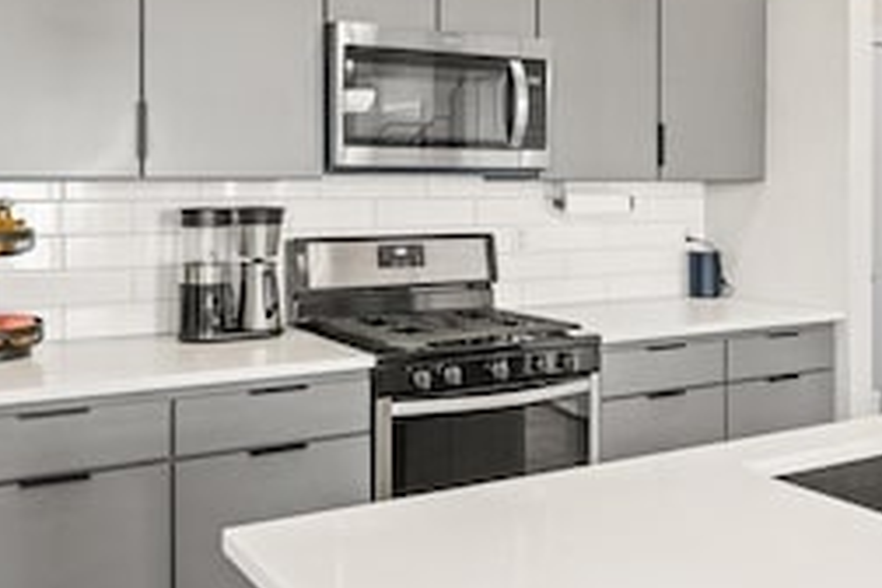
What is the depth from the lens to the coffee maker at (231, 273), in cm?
296.5
